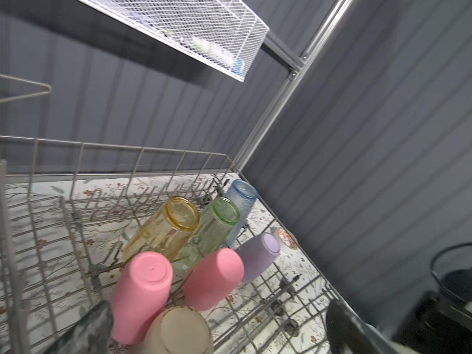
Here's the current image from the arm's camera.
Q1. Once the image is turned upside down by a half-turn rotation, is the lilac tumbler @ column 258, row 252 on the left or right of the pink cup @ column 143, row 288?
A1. left

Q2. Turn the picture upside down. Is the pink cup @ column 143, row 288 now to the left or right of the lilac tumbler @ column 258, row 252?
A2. right

